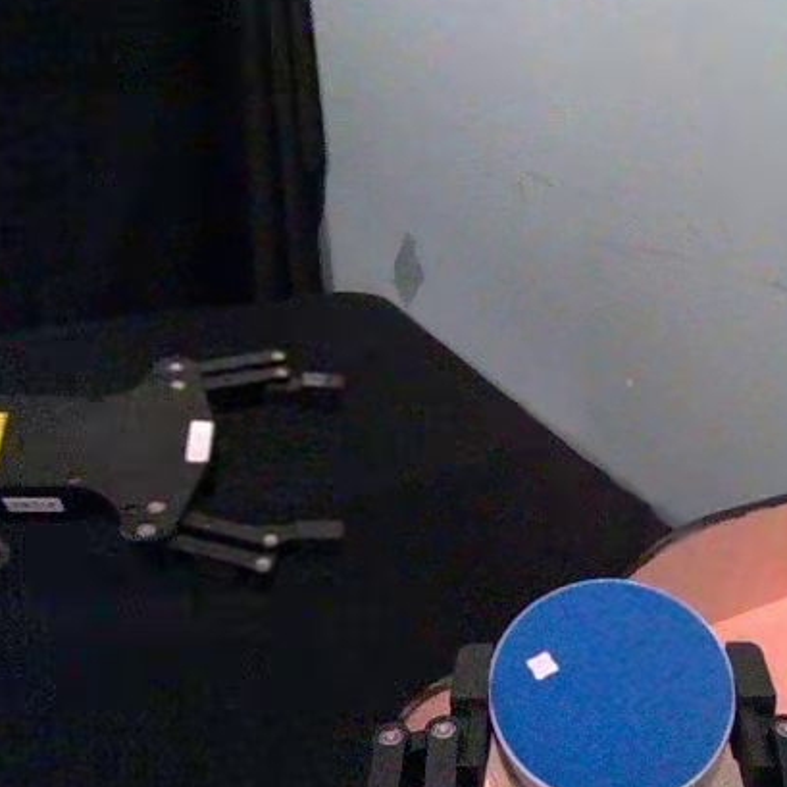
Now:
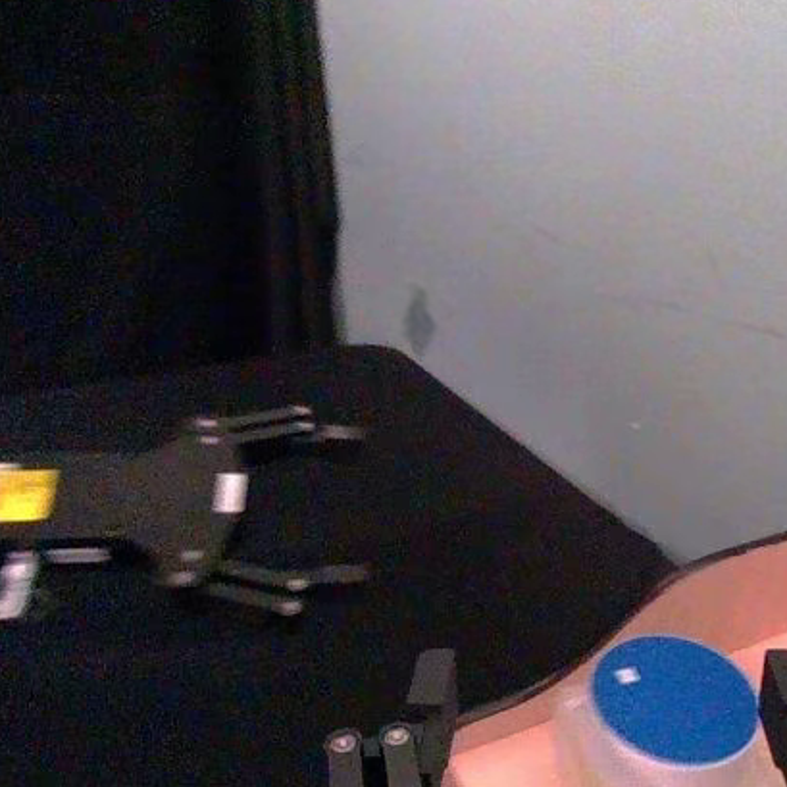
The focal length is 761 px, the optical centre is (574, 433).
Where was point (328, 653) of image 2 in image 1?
[302, 611]
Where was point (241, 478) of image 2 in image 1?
[210, 426]
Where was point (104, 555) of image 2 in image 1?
[60, 504]
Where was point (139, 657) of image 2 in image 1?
[103, 612]
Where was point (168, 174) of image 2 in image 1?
[140, 106]
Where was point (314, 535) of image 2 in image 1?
[291, 489]
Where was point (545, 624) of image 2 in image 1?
[529, 584]
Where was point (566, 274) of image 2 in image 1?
[558, 219]
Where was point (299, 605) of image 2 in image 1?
[271, 561]
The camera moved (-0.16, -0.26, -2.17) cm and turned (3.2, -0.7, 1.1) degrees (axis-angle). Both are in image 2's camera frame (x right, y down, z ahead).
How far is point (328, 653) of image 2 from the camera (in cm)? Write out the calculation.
In image 1: (302, 611)
Lens distortion: small
Corrected for the turn = (302, 611) rotated by (-3.2, 0.7, -1.1) degrees = (312, 661)
Parallax in x = 312 - 328 = -16 px
Pixels from centre = 312 - 574 = -262 px
Depth = (focal length * move right - pixels from centre * move ahead) / parallax = (761 * (-0.16) - (-262) * (-2.17)) / (-16) = (-121.76 - 568.54) / (-16) = -690.3 / (-16) = 43.1 cm
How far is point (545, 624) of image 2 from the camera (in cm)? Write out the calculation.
In image 1: (529, 584)
Lens distortion: small
Corrected for the turn = (529, 584) rotated by (-3.2, 0.7, -1.1) degrees = (541, 629)
Parallax in y = 629 - 624 = 5 px, too small to triangulate
Estimated depth: about 46.2 cm
